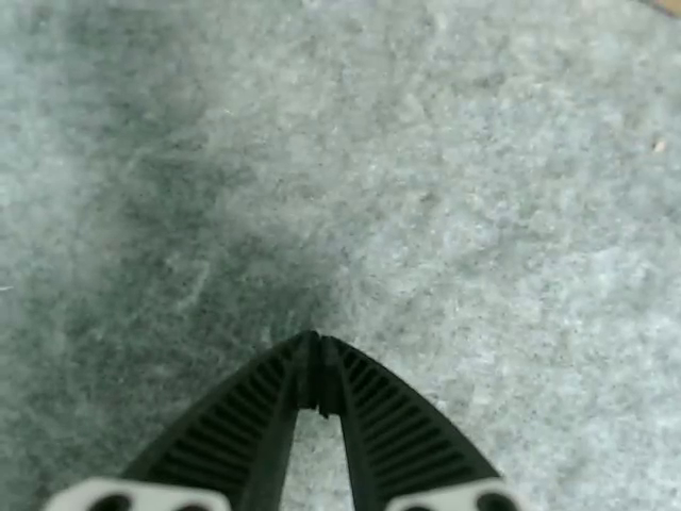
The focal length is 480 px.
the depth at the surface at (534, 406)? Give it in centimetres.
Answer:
13.6 centimetres
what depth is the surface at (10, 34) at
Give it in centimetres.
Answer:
14.6 centimetres
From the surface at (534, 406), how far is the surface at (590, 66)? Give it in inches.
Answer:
4.2 inches
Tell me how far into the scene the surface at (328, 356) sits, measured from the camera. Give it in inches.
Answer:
4.5 inches
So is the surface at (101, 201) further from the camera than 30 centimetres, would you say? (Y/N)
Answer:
N
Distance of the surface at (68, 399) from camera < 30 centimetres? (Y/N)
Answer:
Y
